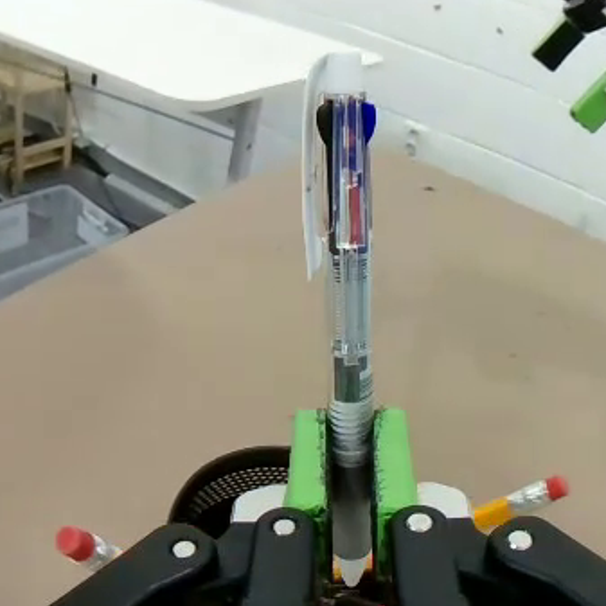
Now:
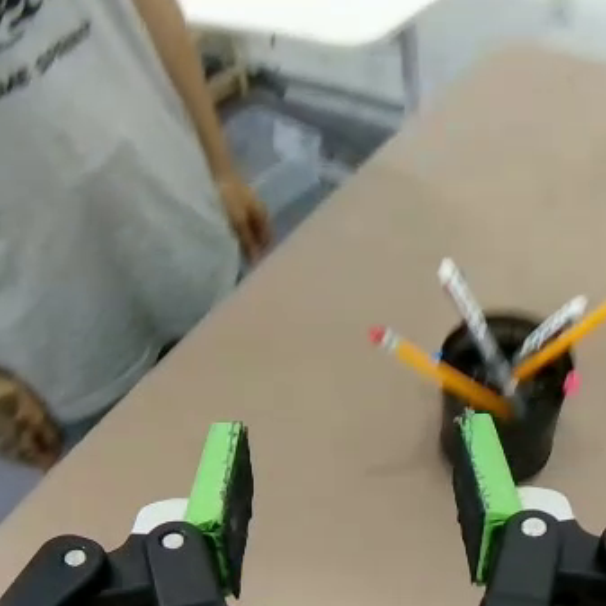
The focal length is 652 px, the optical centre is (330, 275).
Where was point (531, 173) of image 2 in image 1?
hidden
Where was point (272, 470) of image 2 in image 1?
out of view
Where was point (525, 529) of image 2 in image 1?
on the gripper
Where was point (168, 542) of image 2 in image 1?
on the gripper
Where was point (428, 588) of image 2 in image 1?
out of view
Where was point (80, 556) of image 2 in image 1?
on the gripper
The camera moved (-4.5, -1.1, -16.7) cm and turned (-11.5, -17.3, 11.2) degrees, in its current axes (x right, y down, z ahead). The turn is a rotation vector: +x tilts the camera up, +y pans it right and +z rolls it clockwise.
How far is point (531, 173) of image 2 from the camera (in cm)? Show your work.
Match in image 1: hidden, so can't triangulate
Depth by eye ≈ 64.9 cm
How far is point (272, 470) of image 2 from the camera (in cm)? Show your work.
Match in image 1: out of view, so can't triangulate
Depth by eye ≈ 44.9 cm
